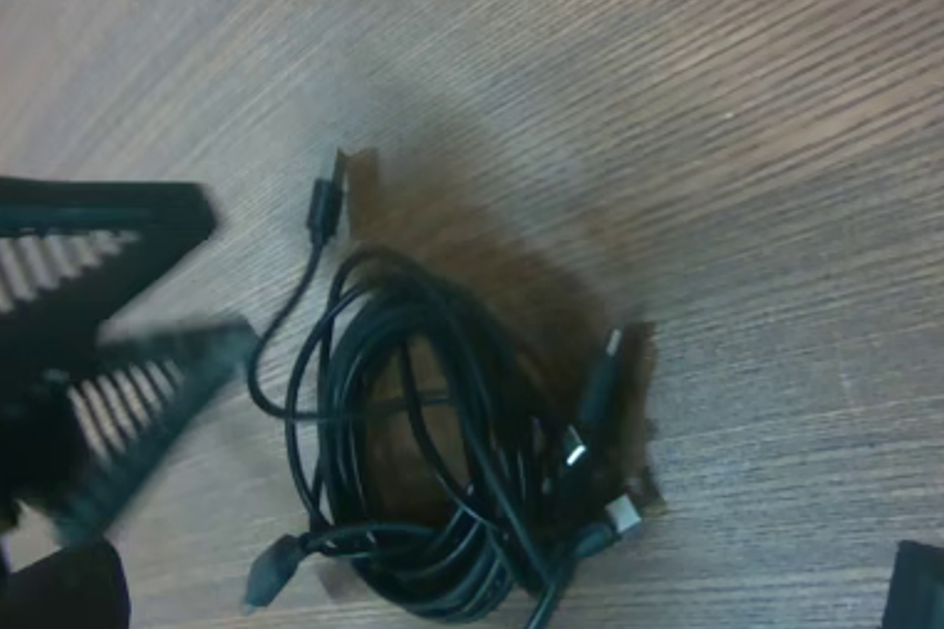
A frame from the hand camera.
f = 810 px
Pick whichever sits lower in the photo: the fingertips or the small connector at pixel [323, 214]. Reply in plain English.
The fingertips are lower in the photo.

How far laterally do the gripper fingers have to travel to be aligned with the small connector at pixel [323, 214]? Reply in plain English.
Looks like 66 millimetres left.

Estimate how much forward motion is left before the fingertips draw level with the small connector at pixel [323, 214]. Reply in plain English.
Around 183 millimetres to go.

